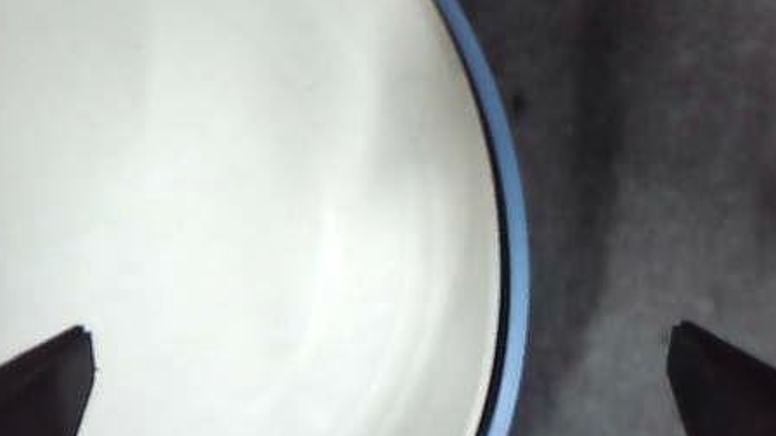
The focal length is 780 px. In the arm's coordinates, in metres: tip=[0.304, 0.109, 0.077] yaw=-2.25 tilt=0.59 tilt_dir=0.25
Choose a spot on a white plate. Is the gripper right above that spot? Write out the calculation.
White plate: pixel (161, 166)
Going straight down, the gripper lands at: (463, 310)
Offset right in the picture ≈ -0.084 m
Offset up in the picture ≈ 0.026 m
Picture right, in the arm's axes = (cos(yaw), sin(yaw)) = (cos(-2.25), sin(-2.25)) = (-0.628, -0.778)
Picture up, in the arm's axes = (-sin(yaw), cos(yaw)) = (0.778, -0.628)
Move = offset right · picture right + offset up · picture up = -0.084 · (-0.628, -0.778) + 0.026 · (0.778, -0.628) = (0.073, 0.049) m
Target = tip + move = (0.304, 0.109) + (0.073, 0.049) = (0.377, 0.158) m
Distance to move = √(0.073² + 0.049²) = 0.088 m
Lined up (within 0.02 m)? 0.088 ≥ 0.02, so no
